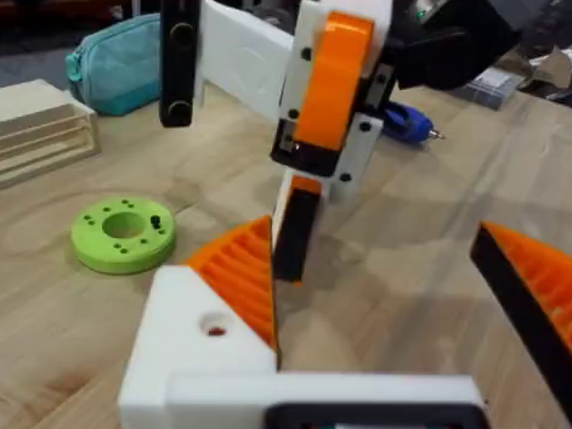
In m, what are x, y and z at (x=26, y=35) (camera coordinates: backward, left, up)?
(-1.338, 0.797, 0.547)

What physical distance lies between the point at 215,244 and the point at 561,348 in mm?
124

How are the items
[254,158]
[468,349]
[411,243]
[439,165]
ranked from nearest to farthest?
[468,349] → [411,243] → [254,158] → [439,165]

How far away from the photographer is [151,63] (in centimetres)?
61.9

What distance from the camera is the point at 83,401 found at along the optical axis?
0.920 ft

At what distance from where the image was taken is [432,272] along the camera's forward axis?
0.427 m

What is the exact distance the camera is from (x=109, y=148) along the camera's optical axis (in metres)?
0.522

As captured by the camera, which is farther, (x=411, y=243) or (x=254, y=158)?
(x=254, y=158)

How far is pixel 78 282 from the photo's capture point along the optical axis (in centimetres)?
35.7

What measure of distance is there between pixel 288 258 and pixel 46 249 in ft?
0.734

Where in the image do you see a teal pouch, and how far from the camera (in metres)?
[118,62], 0.574 metres

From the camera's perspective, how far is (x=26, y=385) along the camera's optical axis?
0.283m

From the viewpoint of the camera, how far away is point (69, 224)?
16.11 inches

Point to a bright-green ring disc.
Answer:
(123, 232)

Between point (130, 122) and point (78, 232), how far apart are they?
0.250 meters

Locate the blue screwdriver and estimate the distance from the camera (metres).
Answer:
[411,123], 0.609 metres

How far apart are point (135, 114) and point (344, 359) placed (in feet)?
1.433

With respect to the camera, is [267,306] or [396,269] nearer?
[267,306]

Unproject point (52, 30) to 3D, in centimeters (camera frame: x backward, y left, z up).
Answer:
(-139.1, 74.2, 58.3)

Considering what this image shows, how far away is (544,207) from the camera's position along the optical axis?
551mm
